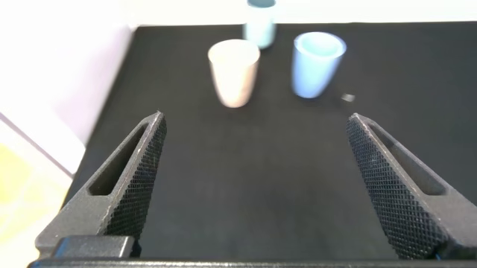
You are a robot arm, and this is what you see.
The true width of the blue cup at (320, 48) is 7.6 centimeters.
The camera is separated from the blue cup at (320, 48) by 44.0 centimeters.
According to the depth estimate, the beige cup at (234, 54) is 43.3 centimeters from the camera.
